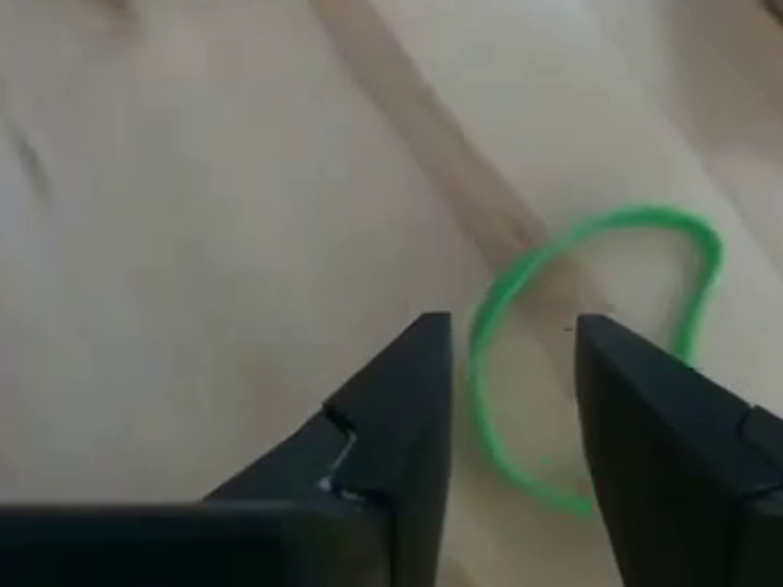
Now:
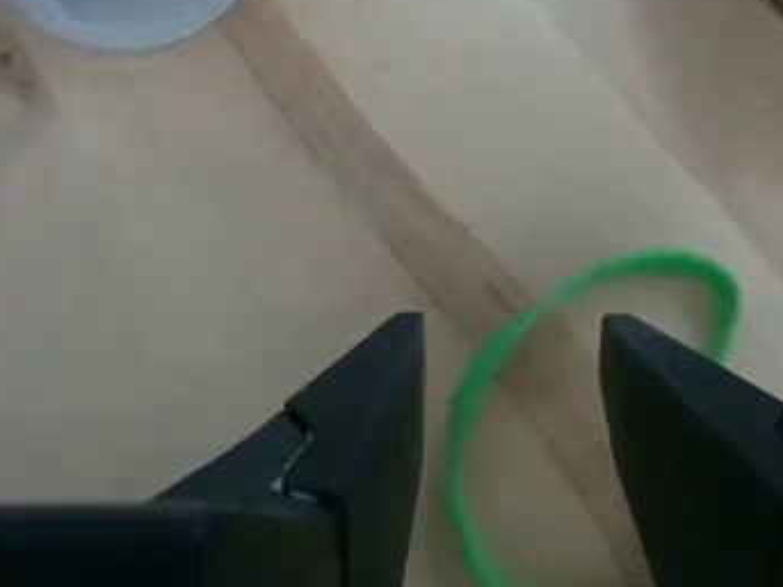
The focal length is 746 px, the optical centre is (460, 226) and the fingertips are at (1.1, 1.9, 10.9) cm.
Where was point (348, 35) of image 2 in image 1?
out of view
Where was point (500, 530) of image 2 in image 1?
[509, 426]
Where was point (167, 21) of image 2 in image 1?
out of view
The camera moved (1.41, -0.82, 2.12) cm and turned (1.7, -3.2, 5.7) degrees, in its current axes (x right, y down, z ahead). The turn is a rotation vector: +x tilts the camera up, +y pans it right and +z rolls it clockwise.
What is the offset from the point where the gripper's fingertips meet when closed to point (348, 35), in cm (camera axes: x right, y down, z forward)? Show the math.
Match in image 1: out of view, so can't triangulate
Estimated depth ≈ 14.5 cm
Right of the camera = (x − centre x) × depth / focal length = (348 − 460) × 14.5 / 746 = -2.2 cm
Down from the camera = (y − centre y) × depth / focal length = (35 − 226) × 14.5 / 746 = -3.7 cm
Offset = (right, down, depth) − fingertips = (-2.2, -3.7, 14.5) − (1.1, 1.9, 10.9) = (-3.3, -5.6, 3.6) cm
Between the fingers? no
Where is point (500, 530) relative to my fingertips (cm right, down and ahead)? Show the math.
Match in image 1: (509, 426)
Lens distortion: small
Without the rotation = (509, 426) rotated by (-1.7, 3.2, -5.7) degrees = (573, 443)
Shift in y = 443 − 530 = -87 px
Pixels from centre = 443 − 226 = 217 px
Depth = (focal length × move down − pixels from centre × move ahead) / shift = (746 × (-0.82) − 217 × 2.12) / (-87) = (-611.72 − 460.04) / (-87) = -1071.76 / (-87) = 12.3 cm
Right of the camera = (x − centre x) × depth / focal length = (500 − 460) × 12.3 / 746 = 0.7 cm
Down from the camera = (y − centre y) × depth / focal length = (530 − 226) × 12.3 / 746 = 5.0 cm
Offset = (right, down, depth) − fingertips = (0.7, 5.0, 12.3) − (1.1, 1.9, 10.9) = (-0.4, 3.1, 1.4) cm
Between the fingers? no
